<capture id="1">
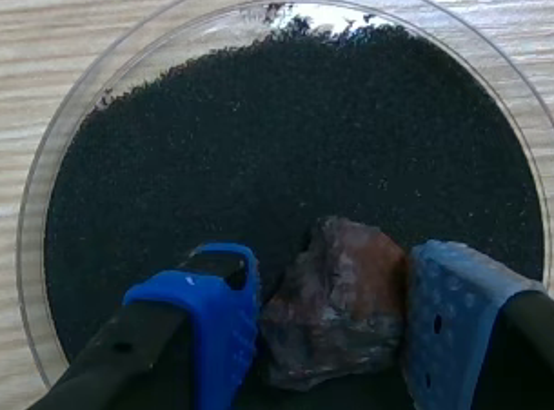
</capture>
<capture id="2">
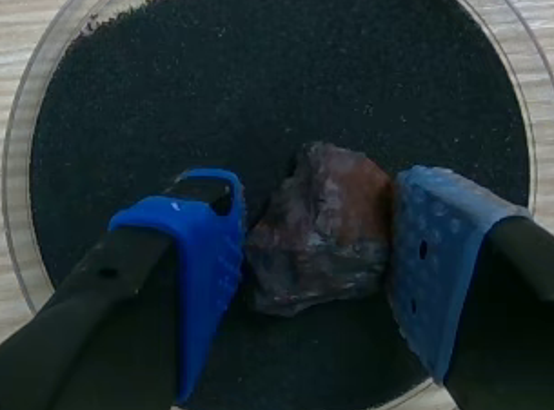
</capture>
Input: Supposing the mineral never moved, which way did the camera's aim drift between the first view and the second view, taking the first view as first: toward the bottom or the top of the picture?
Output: the bottom
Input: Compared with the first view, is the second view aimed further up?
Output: no
